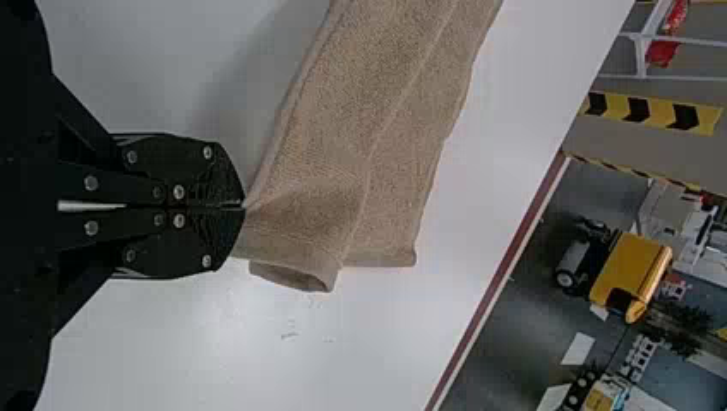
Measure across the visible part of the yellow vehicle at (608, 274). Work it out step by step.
Physical size ≈ 71.3 cm
Endpoints: (595, 303), (629, 233)
Apparent size = √((629 − 595)² + (303 − 233)²) = 78 px
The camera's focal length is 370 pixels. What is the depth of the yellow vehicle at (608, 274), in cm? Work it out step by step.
Distance from the camera = focal length × physical size / apparent size = 370 × 71.3 / 78 = 338.2 cm
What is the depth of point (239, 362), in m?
0.28
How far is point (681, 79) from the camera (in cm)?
166.3
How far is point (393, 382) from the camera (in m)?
0.45
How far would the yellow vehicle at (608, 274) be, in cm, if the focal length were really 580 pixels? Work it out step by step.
Distance from the camera = focal length × physical size / apparent size = 580 × 71.3 / 78 = 530.2 cm
